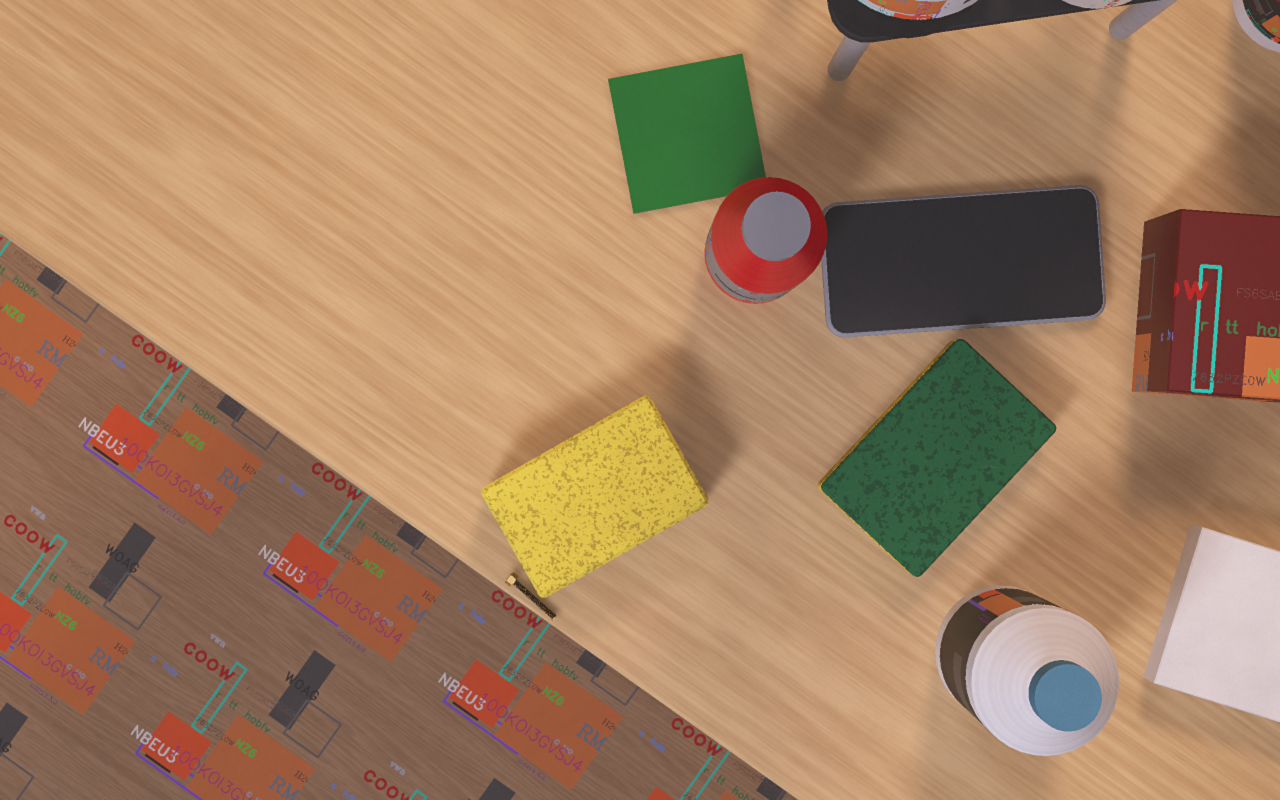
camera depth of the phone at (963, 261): 942 millimetres
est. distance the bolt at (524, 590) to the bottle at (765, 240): 252 millimetres
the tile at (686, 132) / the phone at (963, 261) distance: 160 millimetres
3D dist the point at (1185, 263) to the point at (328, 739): 1041 millimetres
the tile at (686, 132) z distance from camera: 947 millimetres
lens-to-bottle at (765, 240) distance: 802 millimetres
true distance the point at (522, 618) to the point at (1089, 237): 861 millimetres
